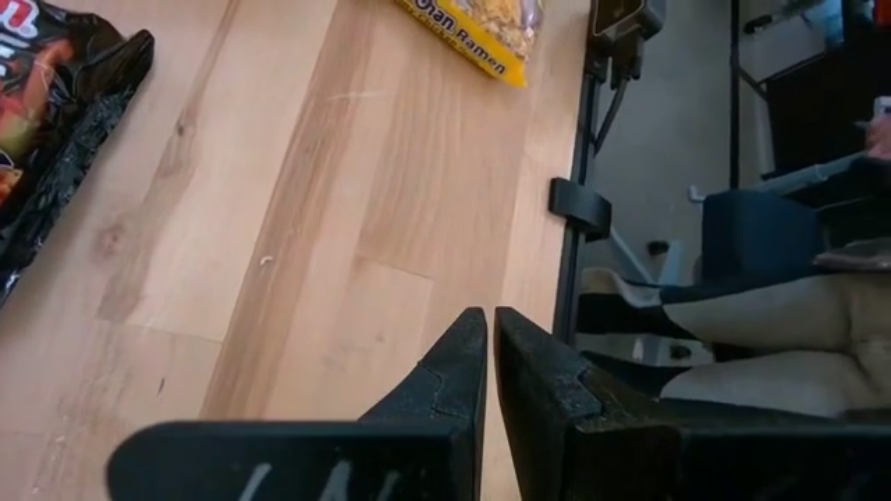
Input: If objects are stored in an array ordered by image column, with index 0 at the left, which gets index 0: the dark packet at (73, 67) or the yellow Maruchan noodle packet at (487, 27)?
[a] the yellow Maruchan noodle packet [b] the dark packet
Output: b
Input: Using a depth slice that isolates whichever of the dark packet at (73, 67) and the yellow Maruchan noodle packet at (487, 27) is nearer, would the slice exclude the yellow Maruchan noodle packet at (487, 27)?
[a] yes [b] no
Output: a
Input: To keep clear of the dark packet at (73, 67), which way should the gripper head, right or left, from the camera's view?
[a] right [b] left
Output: a
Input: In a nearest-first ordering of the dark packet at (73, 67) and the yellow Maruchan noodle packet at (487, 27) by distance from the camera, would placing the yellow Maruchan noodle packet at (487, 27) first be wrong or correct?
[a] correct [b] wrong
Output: b
